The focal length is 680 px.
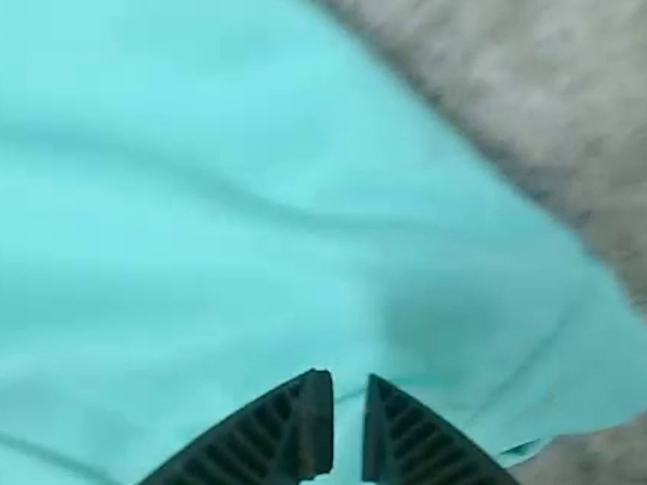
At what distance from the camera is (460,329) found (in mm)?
159

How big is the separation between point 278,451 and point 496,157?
0.282ft

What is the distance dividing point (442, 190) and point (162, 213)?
0.064 metres

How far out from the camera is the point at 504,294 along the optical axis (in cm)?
15.8

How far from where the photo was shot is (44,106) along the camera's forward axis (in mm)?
159

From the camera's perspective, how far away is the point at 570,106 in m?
0.153

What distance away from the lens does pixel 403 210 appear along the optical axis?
0.156 metres

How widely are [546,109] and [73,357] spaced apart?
0.124m

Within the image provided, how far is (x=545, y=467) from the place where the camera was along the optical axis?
7.03 inches

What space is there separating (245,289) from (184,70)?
0.167ft

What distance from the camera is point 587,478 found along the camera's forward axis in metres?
0.179

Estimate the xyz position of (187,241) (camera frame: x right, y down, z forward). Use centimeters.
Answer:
(-3.1, 0.0, 15.8)

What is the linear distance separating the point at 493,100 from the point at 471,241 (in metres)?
0.032

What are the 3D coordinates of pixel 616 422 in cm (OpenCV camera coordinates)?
(7.6, 4.7, 17.2)

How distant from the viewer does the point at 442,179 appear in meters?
0.158

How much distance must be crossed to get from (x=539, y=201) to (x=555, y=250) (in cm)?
1.3

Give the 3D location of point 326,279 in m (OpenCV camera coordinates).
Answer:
(0.001, 0.009, 0.158)

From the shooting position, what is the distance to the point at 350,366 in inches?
6.36
